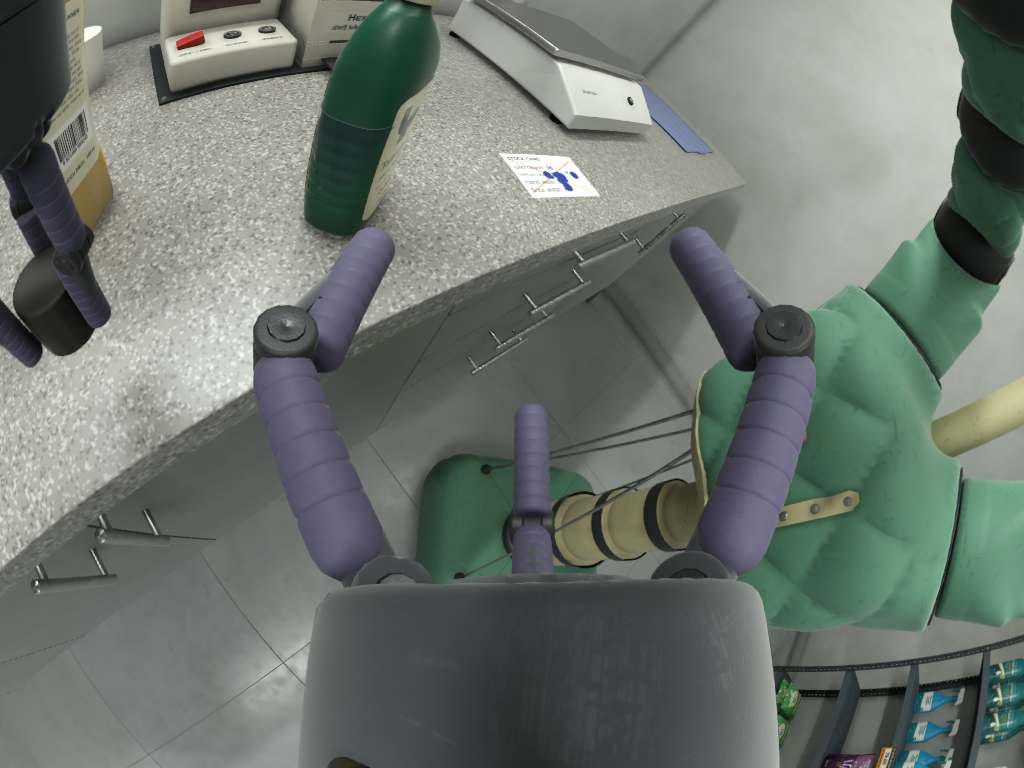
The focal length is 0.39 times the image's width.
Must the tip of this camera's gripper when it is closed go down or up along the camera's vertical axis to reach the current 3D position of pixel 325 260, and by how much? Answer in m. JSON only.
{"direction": "up", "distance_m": 0.067}

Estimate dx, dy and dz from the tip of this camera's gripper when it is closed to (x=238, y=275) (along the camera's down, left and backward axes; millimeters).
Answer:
(-51, 193, -91)

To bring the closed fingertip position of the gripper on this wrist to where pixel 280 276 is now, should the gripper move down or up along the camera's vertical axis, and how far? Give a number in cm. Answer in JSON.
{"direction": "up", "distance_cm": 5.1}

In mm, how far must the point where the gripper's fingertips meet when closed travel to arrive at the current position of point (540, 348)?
1434

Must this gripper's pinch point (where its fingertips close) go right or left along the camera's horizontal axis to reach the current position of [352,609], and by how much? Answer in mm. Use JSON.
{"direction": "left", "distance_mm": 26}

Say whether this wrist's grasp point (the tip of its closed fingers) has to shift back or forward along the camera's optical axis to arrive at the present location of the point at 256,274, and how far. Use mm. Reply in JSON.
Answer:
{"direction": "forward", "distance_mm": 98}

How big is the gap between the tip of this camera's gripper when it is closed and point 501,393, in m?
1.262

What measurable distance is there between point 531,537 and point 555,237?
332mm

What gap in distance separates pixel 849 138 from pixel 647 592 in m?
1.641

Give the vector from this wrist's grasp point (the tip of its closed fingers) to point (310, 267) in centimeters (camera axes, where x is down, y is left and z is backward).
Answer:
(-6.0, 15.0, -12.0)

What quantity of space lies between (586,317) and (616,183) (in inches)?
49.43

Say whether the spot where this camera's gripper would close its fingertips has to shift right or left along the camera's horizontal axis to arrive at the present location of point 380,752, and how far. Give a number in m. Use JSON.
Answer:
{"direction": "left", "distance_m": 0.020}

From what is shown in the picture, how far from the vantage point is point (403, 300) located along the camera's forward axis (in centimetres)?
27.5

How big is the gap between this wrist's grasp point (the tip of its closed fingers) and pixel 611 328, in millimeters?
1766

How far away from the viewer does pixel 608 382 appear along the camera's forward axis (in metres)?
1.666

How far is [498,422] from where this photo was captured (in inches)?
52.65

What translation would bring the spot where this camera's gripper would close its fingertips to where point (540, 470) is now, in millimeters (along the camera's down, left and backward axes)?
(55, -4, -17)

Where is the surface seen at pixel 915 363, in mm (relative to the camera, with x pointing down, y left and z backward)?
(-20, -393, -242)

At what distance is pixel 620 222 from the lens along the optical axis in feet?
1.543

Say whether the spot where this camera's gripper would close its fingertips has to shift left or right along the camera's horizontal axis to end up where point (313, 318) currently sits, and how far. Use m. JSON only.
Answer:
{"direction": "left", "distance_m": 0.048}
